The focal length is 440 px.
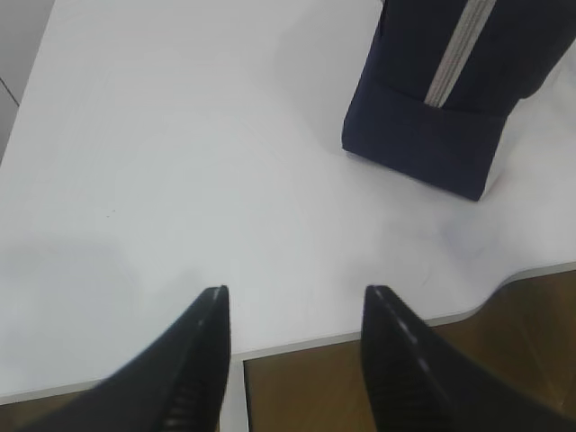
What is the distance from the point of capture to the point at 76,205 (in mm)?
439

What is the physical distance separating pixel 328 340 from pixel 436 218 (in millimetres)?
152

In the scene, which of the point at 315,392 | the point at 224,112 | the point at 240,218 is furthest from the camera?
the point at 224,112

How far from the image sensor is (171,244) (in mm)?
408

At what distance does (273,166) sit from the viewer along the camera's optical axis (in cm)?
45.7

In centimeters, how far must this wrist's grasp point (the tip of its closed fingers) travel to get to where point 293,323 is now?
24.6

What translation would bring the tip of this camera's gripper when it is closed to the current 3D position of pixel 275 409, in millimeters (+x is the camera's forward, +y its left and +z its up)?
(218, 12, -127)

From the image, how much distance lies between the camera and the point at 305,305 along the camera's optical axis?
365mm

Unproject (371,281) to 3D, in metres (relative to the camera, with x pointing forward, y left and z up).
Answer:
(0.374, -0.070, -0.068)

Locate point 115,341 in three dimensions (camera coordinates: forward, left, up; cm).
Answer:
(35.7, 13.8, -11.3)

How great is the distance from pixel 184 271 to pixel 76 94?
29.3 cm

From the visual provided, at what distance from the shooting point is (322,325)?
1.163 feet

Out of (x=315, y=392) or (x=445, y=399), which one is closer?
(x=445, y=399)

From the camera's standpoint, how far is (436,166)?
1.273ft

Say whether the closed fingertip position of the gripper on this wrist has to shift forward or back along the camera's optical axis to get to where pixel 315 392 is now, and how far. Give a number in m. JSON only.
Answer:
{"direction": "forward", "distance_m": 0.222}

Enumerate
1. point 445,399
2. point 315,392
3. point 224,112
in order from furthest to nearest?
point 224,112 > point 315,392 > point 445,399

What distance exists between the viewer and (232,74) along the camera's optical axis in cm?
55.2

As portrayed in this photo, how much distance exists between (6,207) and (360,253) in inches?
13.66

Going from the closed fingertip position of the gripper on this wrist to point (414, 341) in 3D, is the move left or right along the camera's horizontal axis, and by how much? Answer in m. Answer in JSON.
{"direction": "right", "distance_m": 0.022}

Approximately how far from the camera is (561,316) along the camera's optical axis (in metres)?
0.415

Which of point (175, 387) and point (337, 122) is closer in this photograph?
point (175, 387)

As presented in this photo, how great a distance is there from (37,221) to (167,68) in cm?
24.6

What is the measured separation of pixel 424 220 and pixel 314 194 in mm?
105

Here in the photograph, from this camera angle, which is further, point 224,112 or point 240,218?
point 224,112

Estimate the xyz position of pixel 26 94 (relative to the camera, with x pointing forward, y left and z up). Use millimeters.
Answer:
(544, 319, 130)

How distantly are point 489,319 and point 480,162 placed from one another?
0.464 ft

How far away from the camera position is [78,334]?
1.190 ft
